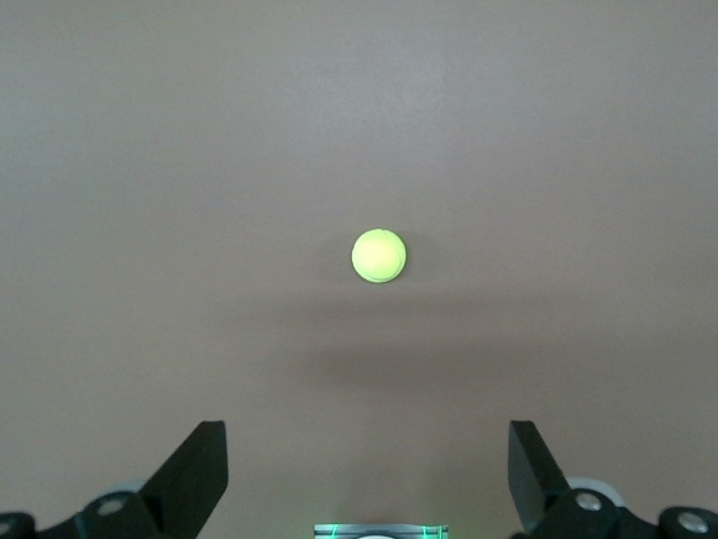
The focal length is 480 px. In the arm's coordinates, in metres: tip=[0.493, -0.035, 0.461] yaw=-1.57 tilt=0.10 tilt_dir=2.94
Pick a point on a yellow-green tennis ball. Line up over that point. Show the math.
Yellow-green tennis ball: at (380, 251)
Going straight down, the gripper lands at: (397, 233)
Error right in the picture: about -0.021 m
Error up in the picture: about -0.017 m
Picture right, in the arm's axes = (cos(yaw), sin(yaw)) = (cos(-1.57), sin(-1.57)) = (0.001, -1.000)
Picture up, in the arm's axes = (-sin(yaw), cos(yaw)) = (1.000, 0.001)
Move = error right * picture right + error up * picture up = -0.021 * (0.001, -1.000) + (-0.017) * (1.000, 0.001) = (-0.017, 0.021) m
Goal = tip + move = (0.493, -0.035) + (-0.017, 0.021) = (0.476, -0.014) m
Distance to move = sqrt((-0.017)^2 + 0.021^2) = 0.027 m
Lined up to begin with (within 0.02 m)? 0.027 >= 0.02, so no
